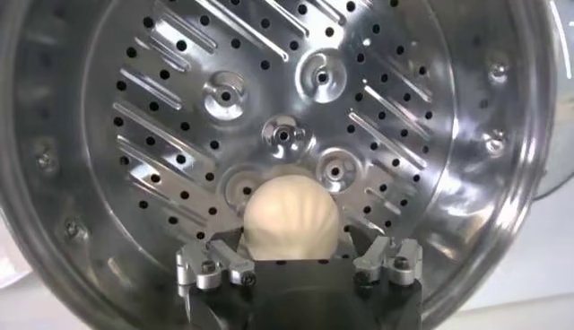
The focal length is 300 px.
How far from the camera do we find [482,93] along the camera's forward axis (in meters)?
0.20

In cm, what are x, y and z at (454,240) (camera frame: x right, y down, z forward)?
(12.1, 5.1, 21.4)

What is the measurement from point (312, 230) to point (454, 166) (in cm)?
12.5

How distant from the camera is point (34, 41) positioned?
0.476ft

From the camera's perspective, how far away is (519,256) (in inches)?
18.31

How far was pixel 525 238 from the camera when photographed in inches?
18.05

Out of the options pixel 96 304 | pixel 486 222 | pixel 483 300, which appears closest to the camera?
pixel 96 304

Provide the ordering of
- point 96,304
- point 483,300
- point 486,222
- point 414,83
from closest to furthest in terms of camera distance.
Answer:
point 96,304 < point 486,222 < point 414,83 < point 483,300

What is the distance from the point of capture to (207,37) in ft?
0.66

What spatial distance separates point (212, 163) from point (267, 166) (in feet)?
0.14

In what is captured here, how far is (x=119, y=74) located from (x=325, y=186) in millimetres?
168

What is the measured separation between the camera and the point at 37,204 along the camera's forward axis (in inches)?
5.86

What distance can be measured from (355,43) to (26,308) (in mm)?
506

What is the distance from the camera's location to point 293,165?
0.23 m

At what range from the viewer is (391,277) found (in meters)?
0.15

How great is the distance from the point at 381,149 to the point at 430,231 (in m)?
0.08

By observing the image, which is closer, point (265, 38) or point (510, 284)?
point (265, 38)

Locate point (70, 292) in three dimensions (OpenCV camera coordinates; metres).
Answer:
(-0.114, 0.064, 0.152)

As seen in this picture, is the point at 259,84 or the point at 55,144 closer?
the point at 55,144

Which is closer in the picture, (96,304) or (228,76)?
(96,304)

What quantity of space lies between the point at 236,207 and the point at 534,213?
1.548ft

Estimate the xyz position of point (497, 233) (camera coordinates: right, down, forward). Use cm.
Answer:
(13.3, 4.0, 18.6)

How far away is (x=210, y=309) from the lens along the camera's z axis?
0.429 ft
